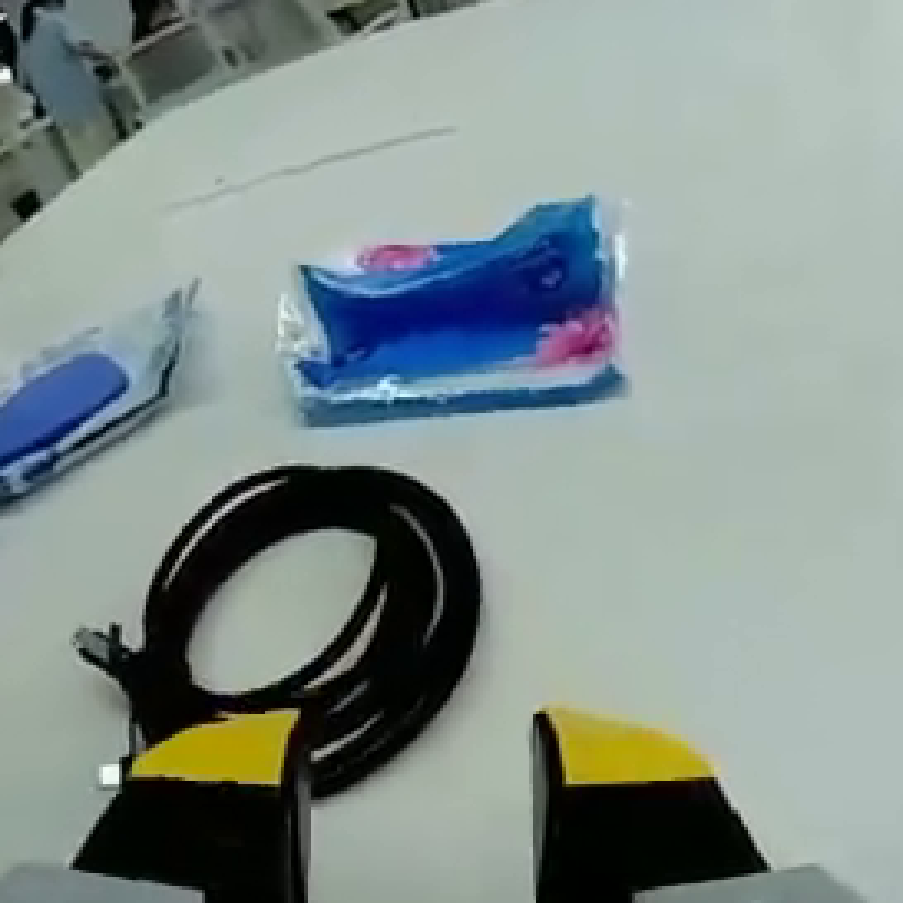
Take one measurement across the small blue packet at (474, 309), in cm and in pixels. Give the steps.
True size ~ 13.4 cm
Opposite edges: (280, 325), (613, 298)
Size in the image = sqrt((613 - 280)**2 + (325 - 298)**2) = 334 px
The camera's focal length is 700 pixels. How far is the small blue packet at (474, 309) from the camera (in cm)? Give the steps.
Depth = focal length * true size / size in the image = 700 * 13.4 / 334 = 28.1 cm
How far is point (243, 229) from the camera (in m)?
0.484
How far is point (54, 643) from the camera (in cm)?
22.8
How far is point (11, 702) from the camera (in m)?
0.210
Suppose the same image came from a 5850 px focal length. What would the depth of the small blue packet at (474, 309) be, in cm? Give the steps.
Depth = focal length * true size / size in the image = 5850 * 13.4 / 334 = 234.7 cm
